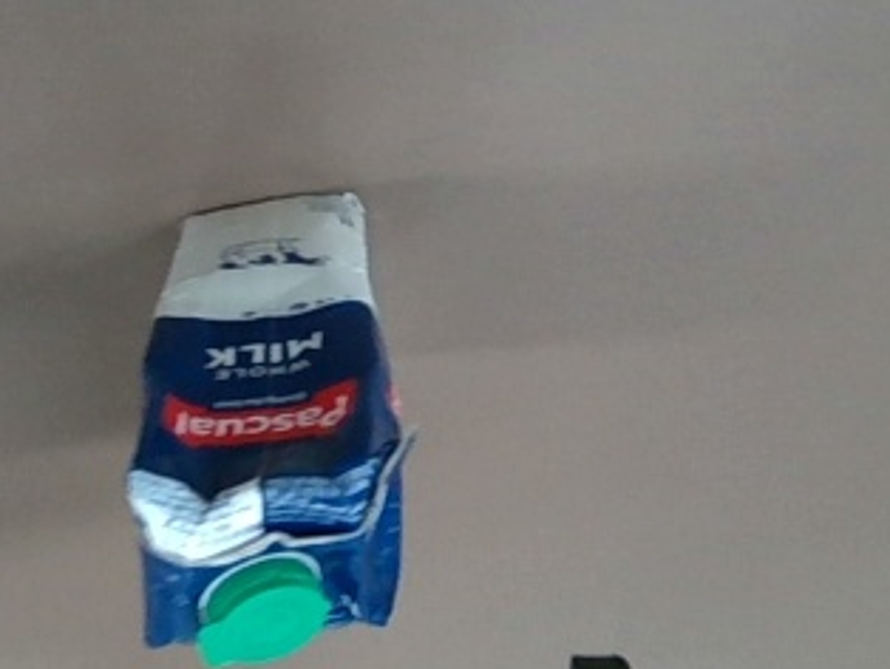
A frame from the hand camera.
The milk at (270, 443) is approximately 7.1 centimeters in width.
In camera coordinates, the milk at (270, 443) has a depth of 28.8 centimeters.
